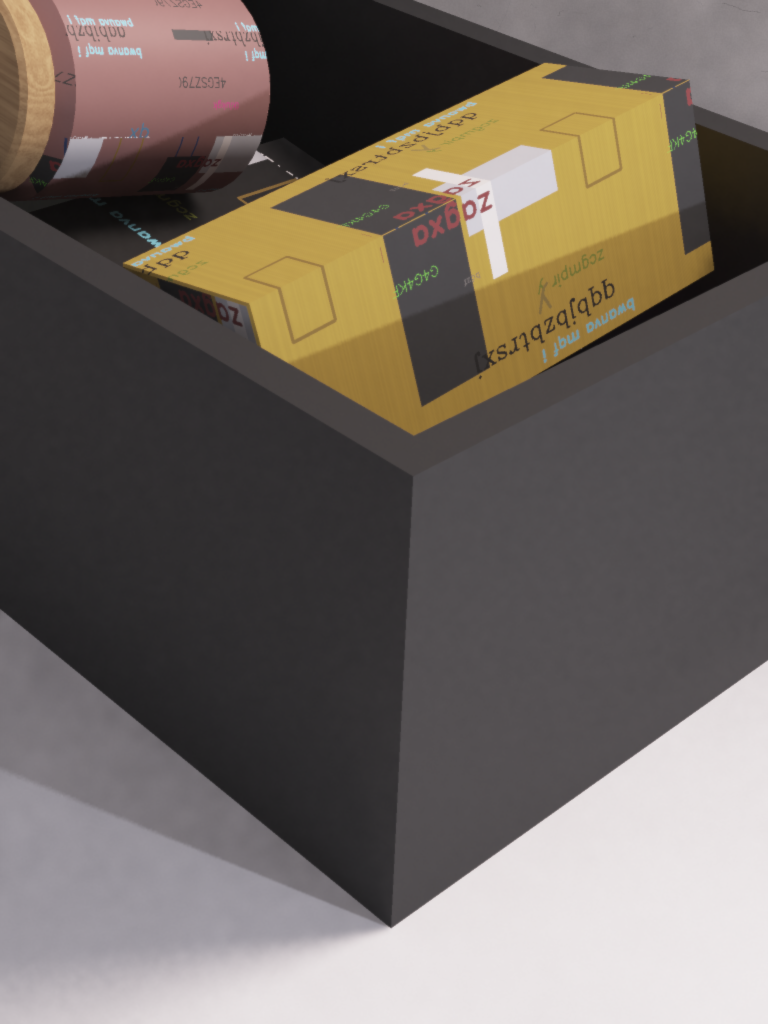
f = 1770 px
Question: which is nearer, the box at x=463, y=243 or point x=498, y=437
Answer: Point x=498, y=437, I think.

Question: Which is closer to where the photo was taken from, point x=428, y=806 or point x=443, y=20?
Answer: The nearer one is point x=428, y=806.

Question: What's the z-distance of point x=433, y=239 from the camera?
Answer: I'd say 56.0 centimetres.

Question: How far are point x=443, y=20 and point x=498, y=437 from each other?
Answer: 32.4 centimetres

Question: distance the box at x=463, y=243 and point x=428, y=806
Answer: Roughly 17.9 centimetres.

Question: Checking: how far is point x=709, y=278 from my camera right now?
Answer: 68.1 centimetres from the camera.

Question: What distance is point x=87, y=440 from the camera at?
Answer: Its depth is about 57.7 centimetres.

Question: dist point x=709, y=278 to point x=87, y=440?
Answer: roughly 25.4 centimetres

